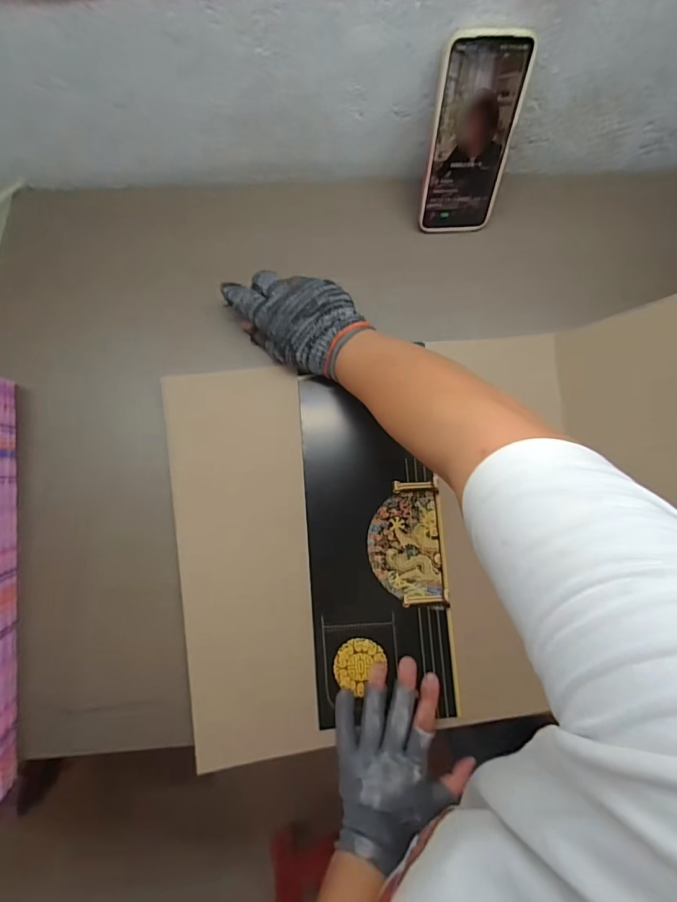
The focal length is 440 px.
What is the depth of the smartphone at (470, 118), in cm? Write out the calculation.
Opposite edges: (494, 28), (453, 232)
Actual size across the view ~ 20.6 cm
Size in pixels = sqrt((494 - 453)**2 + (232 - 28)**2) = 208 px
Depth = focal length * actual size / size in pixels = 440 * 20.6 / 208 = 43.6 cm
